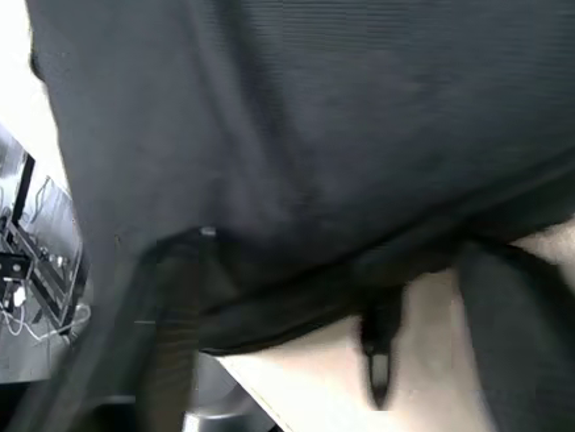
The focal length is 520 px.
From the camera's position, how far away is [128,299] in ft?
0.23

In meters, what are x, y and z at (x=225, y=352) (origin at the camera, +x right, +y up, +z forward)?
(-0.015, -0.033, 0.125)

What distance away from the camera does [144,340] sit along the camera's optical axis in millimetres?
65

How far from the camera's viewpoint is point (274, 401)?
130mm

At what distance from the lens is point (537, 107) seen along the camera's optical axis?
8.2 centimetres

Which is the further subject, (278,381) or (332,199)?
(278,381)

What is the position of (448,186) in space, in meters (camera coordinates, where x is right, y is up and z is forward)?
(0.026, 0.005, 0.083)

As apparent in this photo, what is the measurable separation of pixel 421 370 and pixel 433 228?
0.04m

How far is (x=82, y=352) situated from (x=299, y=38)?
0.209 ft

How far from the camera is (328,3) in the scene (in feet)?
0.31

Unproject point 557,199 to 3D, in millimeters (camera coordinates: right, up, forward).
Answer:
(43, 3, 83)

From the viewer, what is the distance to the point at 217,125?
105mm

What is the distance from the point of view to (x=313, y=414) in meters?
0.13

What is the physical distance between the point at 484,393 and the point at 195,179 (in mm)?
69

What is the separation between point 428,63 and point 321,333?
0.06m

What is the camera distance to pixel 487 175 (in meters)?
0.08

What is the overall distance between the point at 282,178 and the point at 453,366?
1.97 inches

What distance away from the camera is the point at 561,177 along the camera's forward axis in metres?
0.08

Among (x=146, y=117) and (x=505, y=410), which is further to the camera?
(x=146, y=117)

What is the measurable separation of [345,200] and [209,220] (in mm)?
34
